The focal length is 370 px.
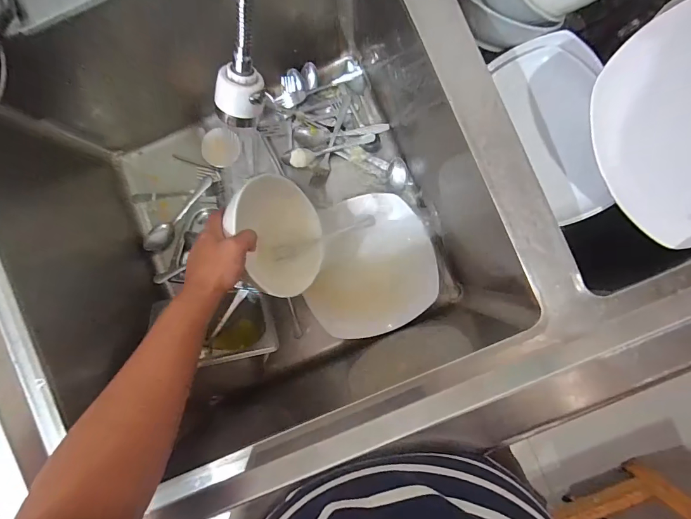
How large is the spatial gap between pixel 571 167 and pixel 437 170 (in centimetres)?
23.0

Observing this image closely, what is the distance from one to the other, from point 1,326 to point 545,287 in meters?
0.568

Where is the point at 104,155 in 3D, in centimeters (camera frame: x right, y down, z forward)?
(-43.9, -19.0, 67.2)

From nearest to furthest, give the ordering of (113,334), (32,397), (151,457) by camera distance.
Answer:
(151,457)
(32,397)
(113,334)

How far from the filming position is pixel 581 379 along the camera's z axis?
34.9cm

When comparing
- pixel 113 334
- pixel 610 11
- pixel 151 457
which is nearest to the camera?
pixel 151 457

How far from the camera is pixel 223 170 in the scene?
687mm

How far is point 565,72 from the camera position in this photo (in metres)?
0.456

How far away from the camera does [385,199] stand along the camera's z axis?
64.4 cm

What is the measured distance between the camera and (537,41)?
1.561ft

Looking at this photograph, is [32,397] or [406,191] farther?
[406,191]

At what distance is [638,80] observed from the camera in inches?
14.33

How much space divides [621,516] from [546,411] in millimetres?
1203

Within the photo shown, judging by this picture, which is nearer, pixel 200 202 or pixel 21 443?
pixel 21 443

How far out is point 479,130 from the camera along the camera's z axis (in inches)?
14.67

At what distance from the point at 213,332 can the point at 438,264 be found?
0.398 meters

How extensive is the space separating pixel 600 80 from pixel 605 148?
2.62 inches

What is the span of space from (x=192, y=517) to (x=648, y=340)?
0.484 metres

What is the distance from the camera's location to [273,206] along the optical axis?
57.3 cm

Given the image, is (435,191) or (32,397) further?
(435,191)

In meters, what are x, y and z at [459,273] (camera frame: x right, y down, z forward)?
(0.199, 0.025, 0.645)

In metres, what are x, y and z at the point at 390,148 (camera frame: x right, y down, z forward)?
(0.081, -0.198, 0.658)

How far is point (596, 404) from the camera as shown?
13.71 inches
